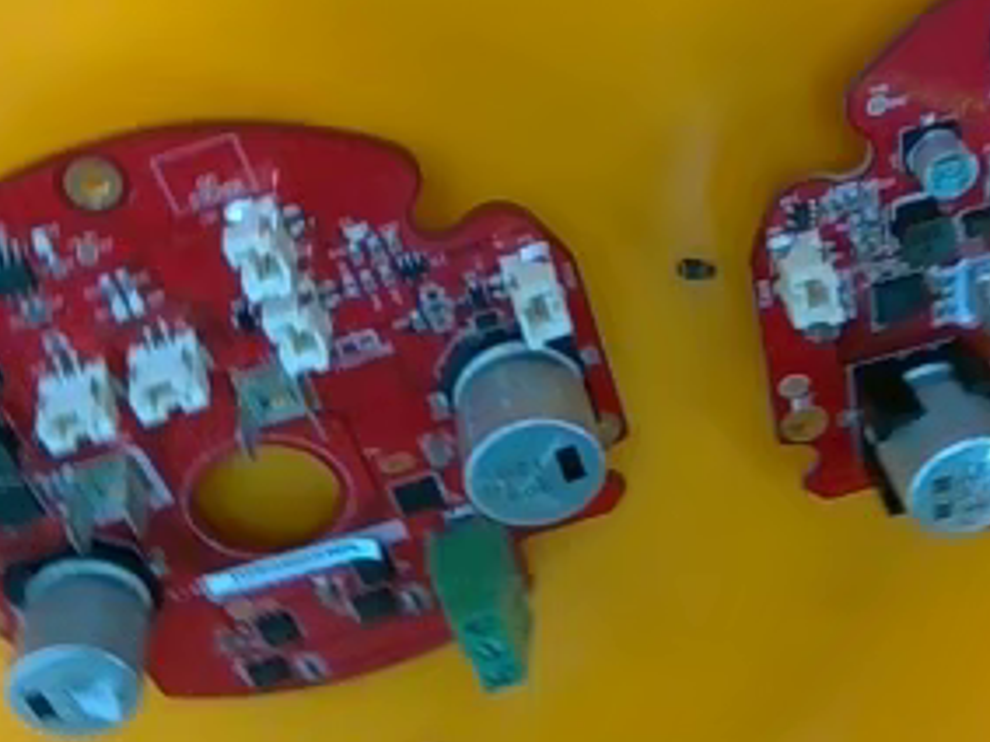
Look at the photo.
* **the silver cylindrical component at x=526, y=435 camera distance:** 0.153 m
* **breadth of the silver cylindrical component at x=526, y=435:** 0.016 m
